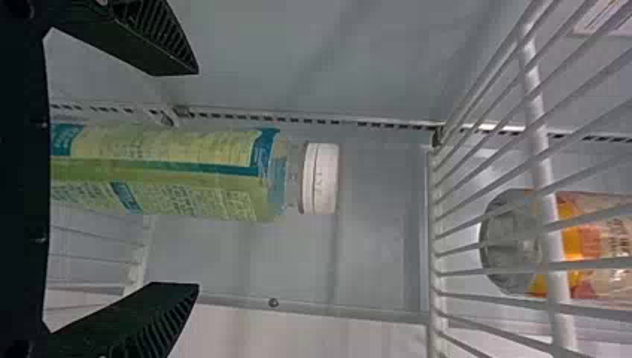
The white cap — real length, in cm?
3.6 cm

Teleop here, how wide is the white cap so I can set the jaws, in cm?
1.8 cm

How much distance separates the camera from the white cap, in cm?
16.5 cm

